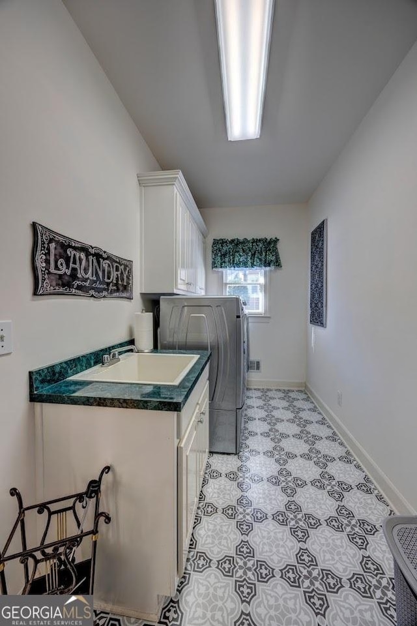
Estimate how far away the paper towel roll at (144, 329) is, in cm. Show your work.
Endpoints: (143, 311), (143, 352)
Real size ≈ 31.2 cm
Size in pixels = 352 - 311 = 41 px
Focal length ≈ 260 px
Distance = focal length * real size / size in pixels = 260 * 31.2 / 41 = 197.9 cm
